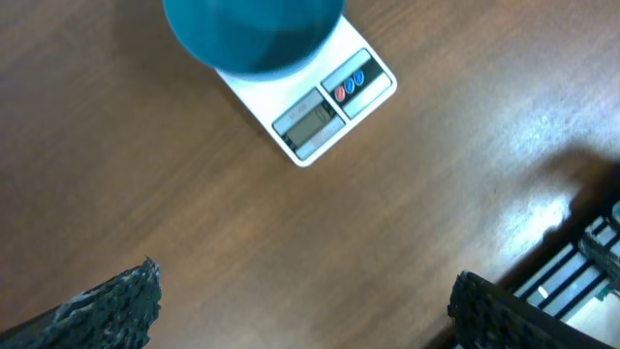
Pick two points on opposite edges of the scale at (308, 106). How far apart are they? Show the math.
Actual span: about 15.2 cm
Edge pixels: (260, 121), (360, 36)
Apparent span = sqrt((360 - 260)^2 + (121 - 36)^2) = 131 px
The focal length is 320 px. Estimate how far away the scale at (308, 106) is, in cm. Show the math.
Depth = focal length * actual span / apparent span = 320 * 15.2 / 131 = 37.1 cm
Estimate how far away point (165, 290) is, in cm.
36.7
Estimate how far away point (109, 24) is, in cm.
38.8
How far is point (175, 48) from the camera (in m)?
0.385
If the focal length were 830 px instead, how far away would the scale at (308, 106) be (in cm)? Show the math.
Depth = focal length * actual span / apparent span = 830 * 15.2 / 131 = 96.3 cm
